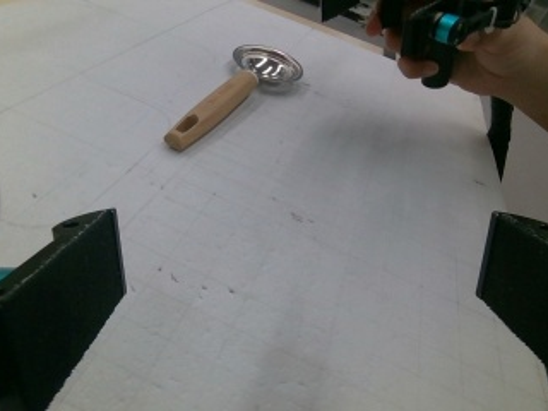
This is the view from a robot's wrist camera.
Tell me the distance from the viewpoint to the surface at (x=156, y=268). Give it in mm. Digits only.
196
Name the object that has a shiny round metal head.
A kitchen utensil with a wooden handle
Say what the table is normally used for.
A table is normally used for putting things on and working at.
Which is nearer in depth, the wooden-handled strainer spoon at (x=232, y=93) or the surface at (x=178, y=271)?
surface at (x=178, y=271)
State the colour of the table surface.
The table surface is white.
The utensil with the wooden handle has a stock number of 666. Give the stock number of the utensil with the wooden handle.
The utensil's stock number is 666.
